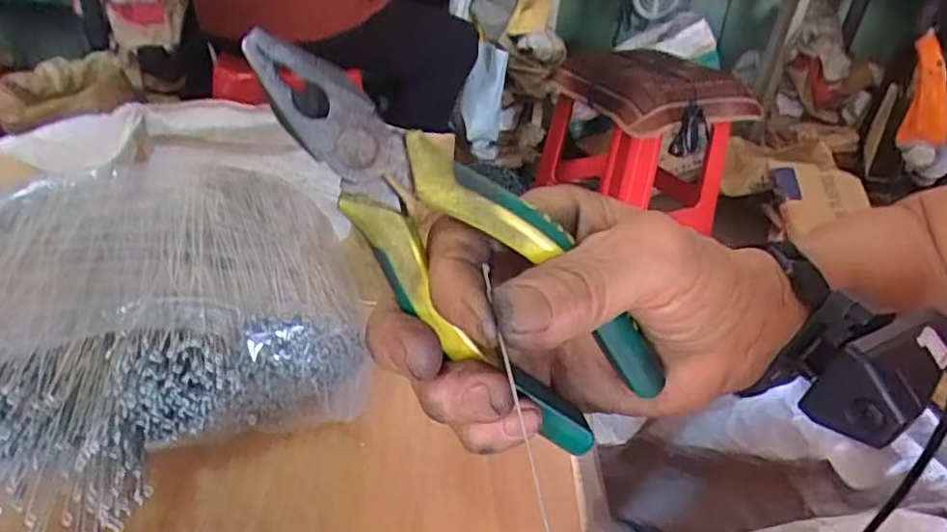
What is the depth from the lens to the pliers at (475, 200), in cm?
18.5
